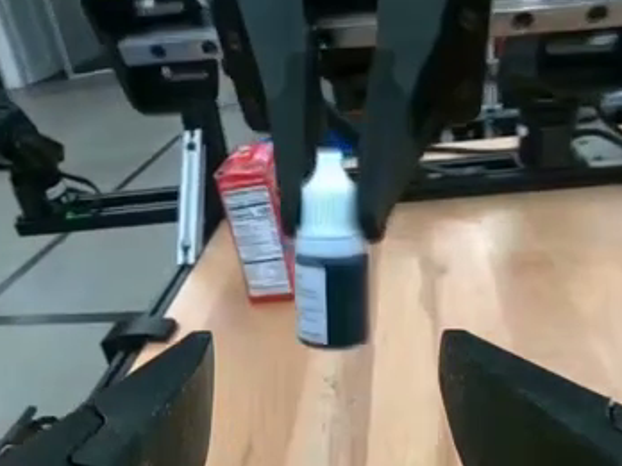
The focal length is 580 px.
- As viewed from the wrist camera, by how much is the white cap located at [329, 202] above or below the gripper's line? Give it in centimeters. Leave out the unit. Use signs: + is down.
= -1.8
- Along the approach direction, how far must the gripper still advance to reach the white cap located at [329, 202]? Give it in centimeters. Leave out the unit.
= 4.0
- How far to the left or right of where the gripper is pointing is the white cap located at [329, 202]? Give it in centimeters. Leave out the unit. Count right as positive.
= +0.4
